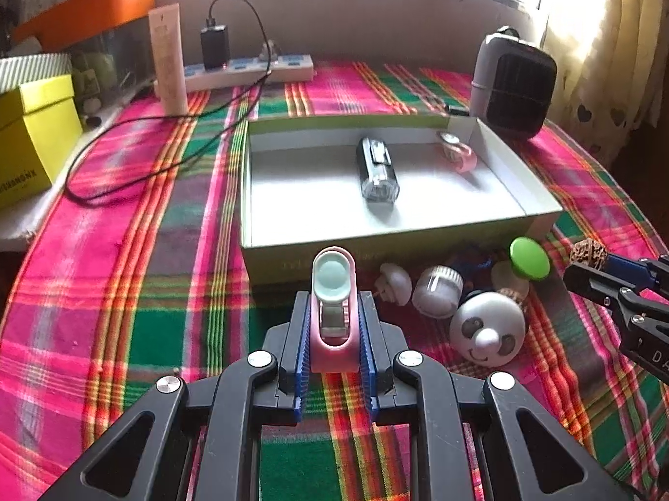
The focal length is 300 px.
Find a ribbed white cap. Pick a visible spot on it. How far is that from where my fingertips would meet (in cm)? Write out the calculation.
Where the fingertips would meet: pixel (332, 302), depth ≈ 13.1 cm
Ribbed white cap: pixel (437, 290), depth ≈ 15.2 cm
Forward = object depth - fingertip depth = 15.2 - 13.1 = 2.1 cm
Right of the fingertips ≈ 5.6 cm
Down from the fingertips ≈ 0.1 cm
Straight-line distance = √(forward² + right² + down²) = √(2.1² + 5.6² + 0.1²) = 6.0 cm
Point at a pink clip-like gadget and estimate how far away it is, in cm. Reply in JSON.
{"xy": [333, 307], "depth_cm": 10.5}
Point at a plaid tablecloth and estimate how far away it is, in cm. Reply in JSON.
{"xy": [138, 283], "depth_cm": 16.7}
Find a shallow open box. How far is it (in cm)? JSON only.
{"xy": [255, 186], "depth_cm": 23.5}
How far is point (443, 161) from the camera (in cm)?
28.0
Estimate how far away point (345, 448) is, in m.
0.113
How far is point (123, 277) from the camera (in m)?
0.168
